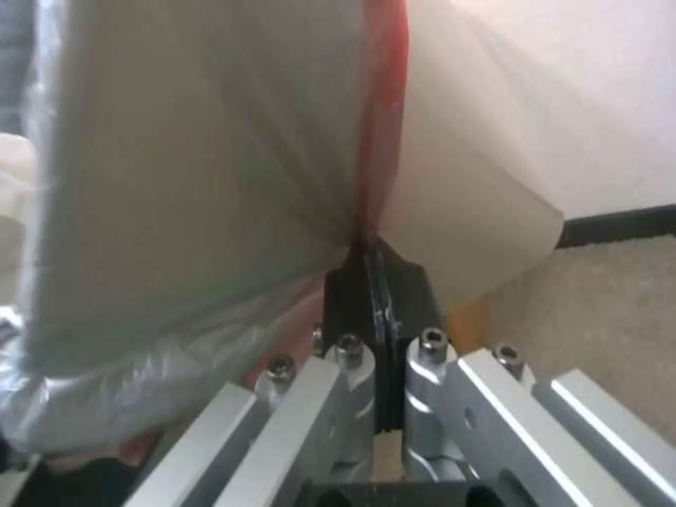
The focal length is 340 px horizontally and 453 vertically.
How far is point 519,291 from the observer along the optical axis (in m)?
0.713
